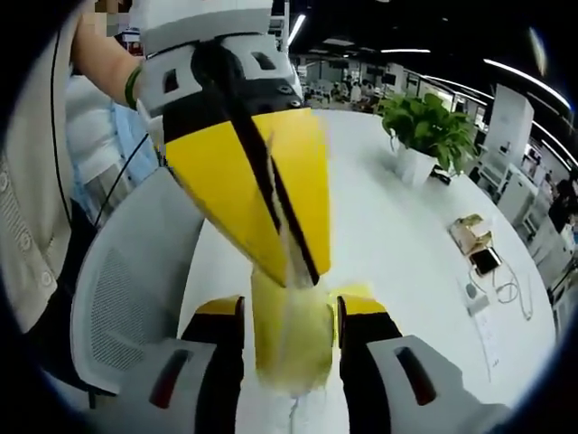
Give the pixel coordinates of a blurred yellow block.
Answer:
(292, 339)

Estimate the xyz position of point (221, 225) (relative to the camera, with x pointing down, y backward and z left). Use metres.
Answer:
(0.004, -0.057, 0.021)

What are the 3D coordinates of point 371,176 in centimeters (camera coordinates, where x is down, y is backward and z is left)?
(-12.9, -60.4, -27.9)

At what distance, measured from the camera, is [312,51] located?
12.877 ft

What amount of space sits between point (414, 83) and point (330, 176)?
587.3 centimetres

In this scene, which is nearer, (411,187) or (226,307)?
(226,307)

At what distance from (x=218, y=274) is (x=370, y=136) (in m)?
1.044

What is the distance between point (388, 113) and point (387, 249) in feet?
1.550

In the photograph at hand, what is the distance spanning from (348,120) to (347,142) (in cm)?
52.1

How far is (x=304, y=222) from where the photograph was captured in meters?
0.060

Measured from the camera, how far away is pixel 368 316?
3.14 inches

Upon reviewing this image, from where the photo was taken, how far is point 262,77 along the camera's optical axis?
0.212ft

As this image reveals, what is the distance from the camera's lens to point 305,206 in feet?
0.199

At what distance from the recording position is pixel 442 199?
0.517 m

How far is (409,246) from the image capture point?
374 millimetres

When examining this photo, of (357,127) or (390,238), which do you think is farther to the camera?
(357,127)

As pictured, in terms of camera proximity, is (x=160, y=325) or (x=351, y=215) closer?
(x=160, y=325)

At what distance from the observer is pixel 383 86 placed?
416.2 centimetres
